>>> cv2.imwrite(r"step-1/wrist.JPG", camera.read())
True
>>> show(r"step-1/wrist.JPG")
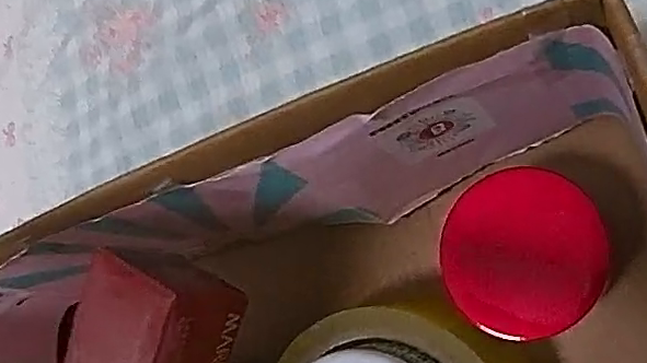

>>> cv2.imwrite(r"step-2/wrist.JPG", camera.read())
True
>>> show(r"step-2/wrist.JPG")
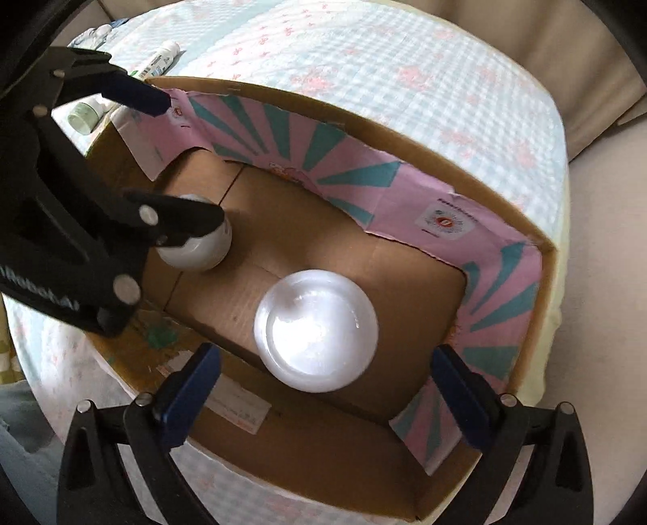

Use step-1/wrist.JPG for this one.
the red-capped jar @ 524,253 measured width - 5 centimeters
